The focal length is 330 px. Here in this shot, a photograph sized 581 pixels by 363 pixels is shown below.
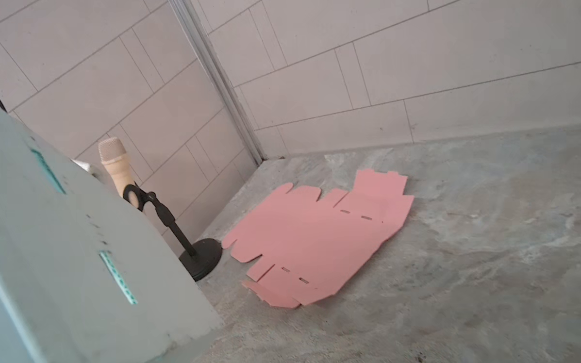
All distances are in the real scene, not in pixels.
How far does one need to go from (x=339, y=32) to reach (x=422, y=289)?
45.4 cm

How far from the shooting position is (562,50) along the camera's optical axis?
0.560 m

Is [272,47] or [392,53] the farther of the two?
[272,47]

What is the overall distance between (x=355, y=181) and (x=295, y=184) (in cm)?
15.0

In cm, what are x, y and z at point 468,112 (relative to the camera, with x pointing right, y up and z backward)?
(27.8, 9.8, -65.4)

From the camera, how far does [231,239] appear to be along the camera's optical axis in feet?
2.231

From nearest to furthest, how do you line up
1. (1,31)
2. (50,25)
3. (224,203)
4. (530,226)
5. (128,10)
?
(530,226)
(1,31)
(50,25)
(128,10)
(224,203)

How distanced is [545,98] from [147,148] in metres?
0.701

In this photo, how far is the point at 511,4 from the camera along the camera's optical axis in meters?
0.555

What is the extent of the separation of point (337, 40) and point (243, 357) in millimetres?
553

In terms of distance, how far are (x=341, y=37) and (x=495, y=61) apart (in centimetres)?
23.5

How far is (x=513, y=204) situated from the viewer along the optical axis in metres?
0.496

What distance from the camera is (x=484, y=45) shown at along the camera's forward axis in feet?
1.947

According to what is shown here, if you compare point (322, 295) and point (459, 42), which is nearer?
point (322, 295)

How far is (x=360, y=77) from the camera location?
2.331ft

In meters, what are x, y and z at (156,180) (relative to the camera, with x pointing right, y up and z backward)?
(-0.328, 0.002, -0.747)

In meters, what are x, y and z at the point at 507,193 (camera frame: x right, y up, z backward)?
(0.270, -0.021, -0.515)

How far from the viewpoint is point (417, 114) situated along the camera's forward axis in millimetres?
697

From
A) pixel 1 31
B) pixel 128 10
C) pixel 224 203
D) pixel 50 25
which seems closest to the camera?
pixel 1 31

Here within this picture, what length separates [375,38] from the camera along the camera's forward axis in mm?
656

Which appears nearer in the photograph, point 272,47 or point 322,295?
point 322,295

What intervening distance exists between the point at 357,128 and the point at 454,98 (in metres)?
0.179

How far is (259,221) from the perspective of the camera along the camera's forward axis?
69.6 cm
